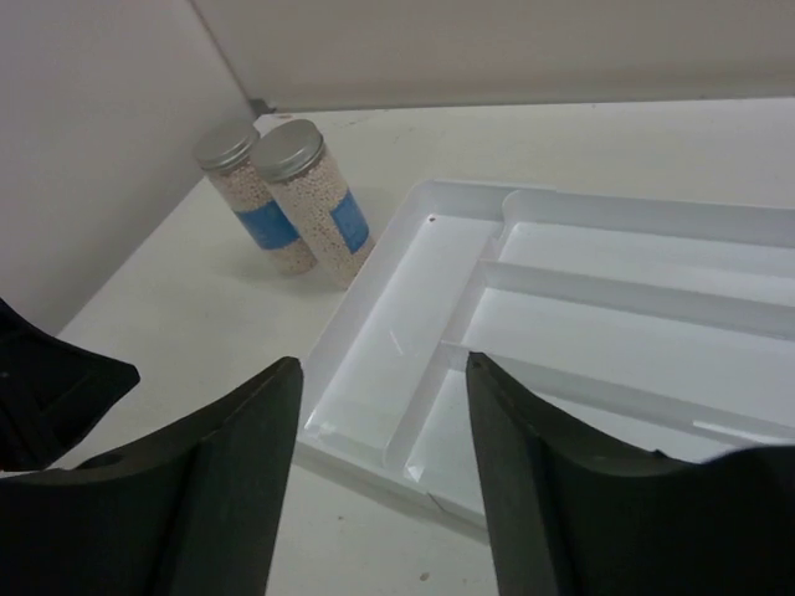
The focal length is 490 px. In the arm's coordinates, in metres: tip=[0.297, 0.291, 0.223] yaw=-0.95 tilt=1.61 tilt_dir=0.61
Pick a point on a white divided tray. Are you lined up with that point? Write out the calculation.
White divided tray: at (641, 313)
Where the gripper would land, going straight down: (500, 548)
Offset right in the picture ~ 0.124 m
Offset up in the picture ~ 0.145 m
Picture right, in the arm's axes = (cos(yaw), sin(yaw)) = (cos(-0.95), sin(-0.95)) = (0.582, -0.813)
Picture up, in the arm's axes = (-sin(yaw), cos(yaw)) = (0.813, 0.582)
Move = offset right * picture right + offset up * picture up = 0.124 * (0.582, -0.813) + 0.145 * (0.813, 0.582) = (0.190, -0.016) m
Target = tip + move = (0.297, 0.291) + (0.190, -0.016) = (0.487, 0.275) m
Distance to move = sqrt(0.190**2 + (-0.016)**2) = 0.191 m
Lined up (within 0.02 m)? 0.191 >= 0.02, so no
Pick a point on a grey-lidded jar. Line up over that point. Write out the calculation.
Grey-lidded jar: at (221, 152)
Where the gripper would land, going straight down: (500, 548)
Offset right in the picture ~ -0.165 m
Offset up in the picture ~ 0.280 m
Picture right, in the arm's axes = (cos(yaw), sin(yaw)) = (cos(-0.95), sin(-0.95)) = (0.582, -0.813)
Picture up, in the arm's axes = (-sin(yaw), cos(yaw)) = (0.813, 0.582)
Move = offset right * picture right + offset up * picture up = -0.165 * (0.582, -0.813) + 0.280 * (0.813, 0.582) = (0.132, 0.297) m
Target = tip + move = (0.297, 0.291) + (0.132, 0.297) = (0.429, 0.588) m
Distance to move = sqrt(0.132**2 + 0.297**2) = 0.325 m
Lined up to begin with (within 0.02 m)? 0.325 >= 0.02, so no
